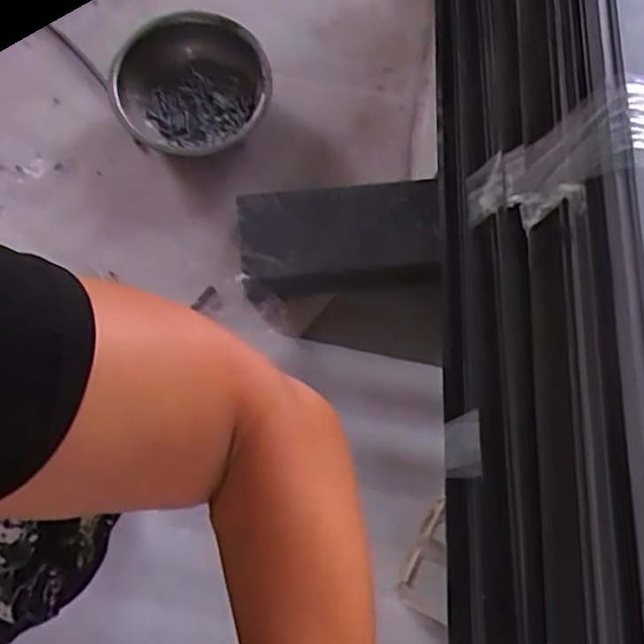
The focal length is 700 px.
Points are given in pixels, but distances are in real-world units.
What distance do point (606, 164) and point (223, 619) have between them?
20.79 inches

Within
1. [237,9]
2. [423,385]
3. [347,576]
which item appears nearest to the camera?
[347,576]

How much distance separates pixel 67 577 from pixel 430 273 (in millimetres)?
518

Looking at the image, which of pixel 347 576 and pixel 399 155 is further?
pixel 399 155

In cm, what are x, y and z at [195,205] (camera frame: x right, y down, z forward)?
(-14.2, -13.1, 79.1)

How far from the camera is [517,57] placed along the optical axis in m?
0.83

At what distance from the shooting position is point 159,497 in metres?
0.30

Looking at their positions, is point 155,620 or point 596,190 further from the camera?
point 155,620

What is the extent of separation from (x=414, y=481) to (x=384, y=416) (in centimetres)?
7.7

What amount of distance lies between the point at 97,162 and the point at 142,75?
0.12 metres

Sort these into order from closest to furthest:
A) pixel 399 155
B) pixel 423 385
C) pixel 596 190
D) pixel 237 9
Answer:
pixel 596 190 < pixel 423 385 < pixel 399 155 < pixel 237 9

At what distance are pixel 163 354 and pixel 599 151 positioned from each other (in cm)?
25.4

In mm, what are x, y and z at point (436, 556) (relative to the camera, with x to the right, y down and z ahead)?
(105, 216, 647)

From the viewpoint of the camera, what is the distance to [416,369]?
75.1 centimetres

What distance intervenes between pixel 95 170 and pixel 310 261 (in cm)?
28.8

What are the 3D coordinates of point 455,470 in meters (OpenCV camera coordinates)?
(0.108, 0.120, 0.569)

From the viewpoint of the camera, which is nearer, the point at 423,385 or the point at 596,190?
the point at 596,190

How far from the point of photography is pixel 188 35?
826mm

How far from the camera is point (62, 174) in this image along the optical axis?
82.7 centimetres

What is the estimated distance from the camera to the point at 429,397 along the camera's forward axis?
0.75m

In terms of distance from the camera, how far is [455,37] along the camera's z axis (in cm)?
92.5

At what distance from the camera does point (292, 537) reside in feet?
0.96

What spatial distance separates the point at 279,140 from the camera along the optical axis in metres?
0.85
